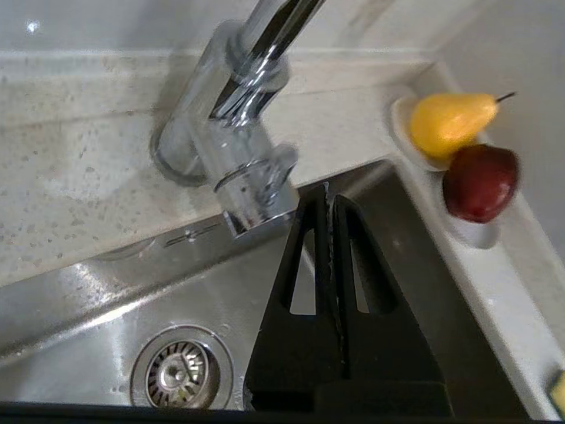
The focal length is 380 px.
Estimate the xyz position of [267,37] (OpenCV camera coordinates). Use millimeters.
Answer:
(-8, -88, 194)

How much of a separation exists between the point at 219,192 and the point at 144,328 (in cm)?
26.1

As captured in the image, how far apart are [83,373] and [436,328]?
394mm

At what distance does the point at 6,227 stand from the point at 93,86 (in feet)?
0.307

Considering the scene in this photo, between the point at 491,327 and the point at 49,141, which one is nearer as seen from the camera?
the point at 49,141

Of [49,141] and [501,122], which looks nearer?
[49,141]

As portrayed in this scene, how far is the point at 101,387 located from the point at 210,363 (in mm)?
117

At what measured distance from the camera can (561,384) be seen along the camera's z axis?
406 mm

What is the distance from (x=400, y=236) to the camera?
46.9cm

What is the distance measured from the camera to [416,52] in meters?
0.477

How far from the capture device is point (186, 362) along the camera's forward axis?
43.0cm

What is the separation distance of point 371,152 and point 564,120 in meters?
0.220

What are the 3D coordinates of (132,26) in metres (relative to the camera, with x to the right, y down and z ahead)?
(-0.084, -0.103, 0.214)

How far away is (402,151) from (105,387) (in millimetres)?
410

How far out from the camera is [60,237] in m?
0.210

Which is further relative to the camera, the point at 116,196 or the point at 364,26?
the point at 364,26

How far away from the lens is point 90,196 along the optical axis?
0.748 ft

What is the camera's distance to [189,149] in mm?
256

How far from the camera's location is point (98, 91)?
235 mm

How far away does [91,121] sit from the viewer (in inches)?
9.73

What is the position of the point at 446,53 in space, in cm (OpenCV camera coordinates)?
(21.4, -20.7, 49.5)
